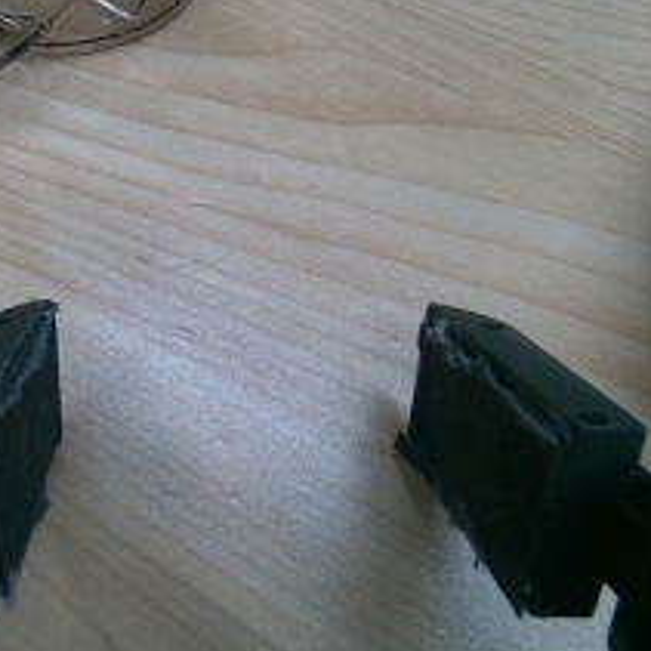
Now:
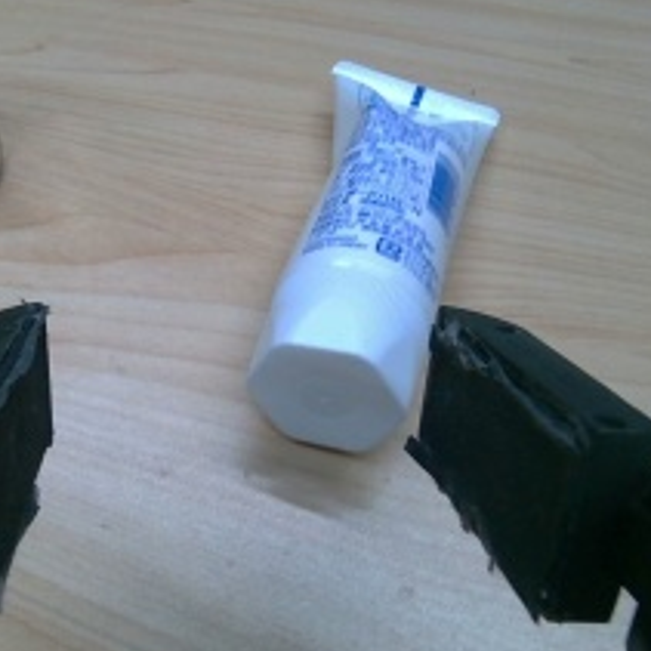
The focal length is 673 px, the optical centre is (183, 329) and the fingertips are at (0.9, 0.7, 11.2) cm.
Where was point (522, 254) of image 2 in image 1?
out of view
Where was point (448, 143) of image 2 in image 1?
out of view
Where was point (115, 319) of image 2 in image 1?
[391, 214]
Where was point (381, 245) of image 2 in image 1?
out of view
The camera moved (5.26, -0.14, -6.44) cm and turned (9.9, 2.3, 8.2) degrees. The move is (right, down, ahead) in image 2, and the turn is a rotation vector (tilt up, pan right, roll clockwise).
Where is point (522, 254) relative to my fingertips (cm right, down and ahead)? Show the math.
Same point in image 1: out of view, so can't triangulate
Depth ≈ 20.8 cm
Right of the camera = (x − centre x) × depth / focal length = (522 − 183) × 20.8 / 673 = 10.5 cm
Down from the camera = (y − centre y) × depth / focal length = (254 − 329) × 20.8 / 673 = -2.3 cm
Offset = (right, down, depth) − fingertips = (10.5, -2.3, 20.8) − (0.9, 0.7, 11.2) = (9.6, -3.0, 9.6) cm
Is that point where the fingertips would close? no
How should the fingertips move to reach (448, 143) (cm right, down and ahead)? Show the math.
Same point in image 1: out of view, so can't triangulate
Depth ≈ 20.0 cm
Right of the camera = (x − centre x) × depth / focal length = (448 − 183) × 20.0 / 673 = 7.9 cm
Down from the camera = (y − centre y) × depth / focal length = (143 − 329) × 20.0 / 673 = -5.5 cm
Offset = (right, down, depth) − fingertips = (7.9, -5.5, 20.0) − (0.9, 0.7, 11.2) = (7.0, -6.2, 8.8) cm
Is that point where the fingertips would close? no
